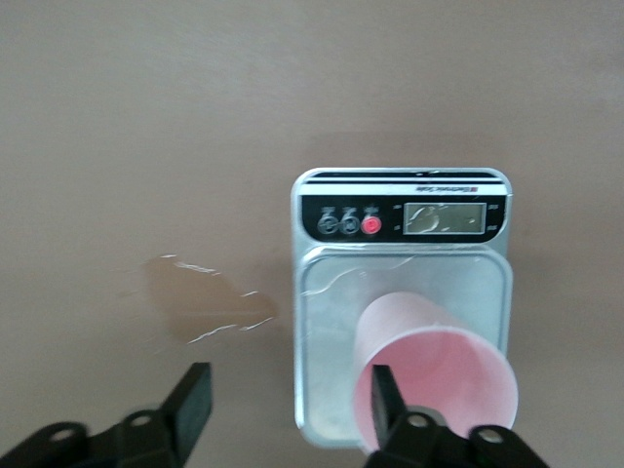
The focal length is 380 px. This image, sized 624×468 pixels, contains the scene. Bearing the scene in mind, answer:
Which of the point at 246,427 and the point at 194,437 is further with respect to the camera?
the point at 246,427

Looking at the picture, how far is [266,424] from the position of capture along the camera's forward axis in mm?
311

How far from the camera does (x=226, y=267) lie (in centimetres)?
28.5

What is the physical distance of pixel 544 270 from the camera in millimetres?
282

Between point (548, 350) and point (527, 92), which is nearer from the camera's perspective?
point (527, 92)

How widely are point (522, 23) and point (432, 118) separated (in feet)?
0.273

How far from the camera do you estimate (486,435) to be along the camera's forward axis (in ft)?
0.335

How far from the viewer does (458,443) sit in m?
0.108

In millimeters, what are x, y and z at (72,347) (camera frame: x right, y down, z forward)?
(-194, 88, 300)

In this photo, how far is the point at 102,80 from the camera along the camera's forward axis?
0.261 meters

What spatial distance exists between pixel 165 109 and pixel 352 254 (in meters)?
0.165

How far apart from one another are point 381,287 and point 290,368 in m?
0.108

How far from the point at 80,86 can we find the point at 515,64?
30.0cm

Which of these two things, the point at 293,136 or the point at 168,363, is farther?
the point at 168,363

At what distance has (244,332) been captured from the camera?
29.6 cm

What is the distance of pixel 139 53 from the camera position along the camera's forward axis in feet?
0.843

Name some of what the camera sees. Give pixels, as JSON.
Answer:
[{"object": "pink cup", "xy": [434, 376]}]

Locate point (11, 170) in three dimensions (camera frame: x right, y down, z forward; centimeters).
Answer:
(-22.2, -5.0, 27.3)
